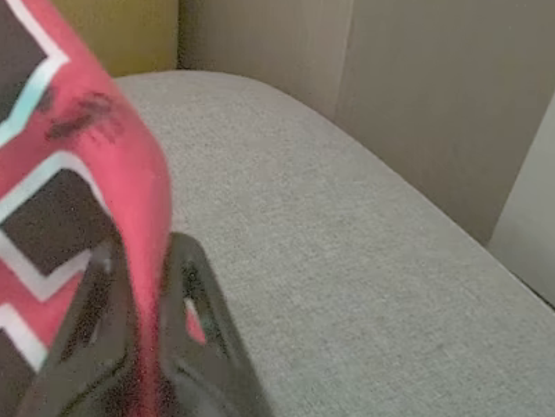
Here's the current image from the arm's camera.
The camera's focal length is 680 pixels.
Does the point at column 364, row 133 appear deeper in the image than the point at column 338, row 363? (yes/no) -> Yes
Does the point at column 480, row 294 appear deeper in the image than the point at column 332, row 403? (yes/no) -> Yes
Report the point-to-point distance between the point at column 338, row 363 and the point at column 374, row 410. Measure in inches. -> About 0.8 inches
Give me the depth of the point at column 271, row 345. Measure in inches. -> About 10.2 inches
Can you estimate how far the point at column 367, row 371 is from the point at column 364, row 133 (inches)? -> About 9.9 inches
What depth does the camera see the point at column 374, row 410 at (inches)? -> About 9.6 inches
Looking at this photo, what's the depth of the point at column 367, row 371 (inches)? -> About 10.1 inches
